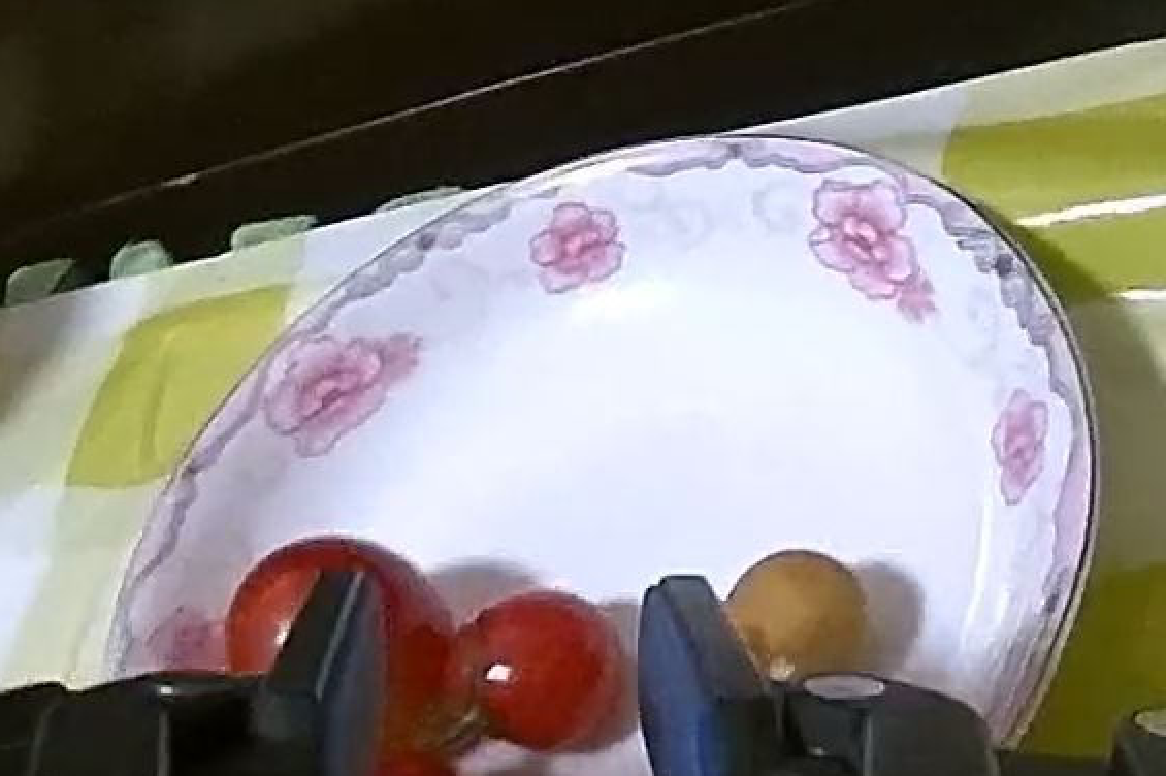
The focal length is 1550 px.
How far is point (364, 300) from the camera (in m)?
0.328
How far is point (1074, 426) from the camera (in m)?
0.220
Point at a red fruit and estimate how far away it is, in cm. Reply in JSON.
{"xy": [541, 661], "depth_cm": 24.7}
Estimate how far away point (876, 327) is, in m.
0.280
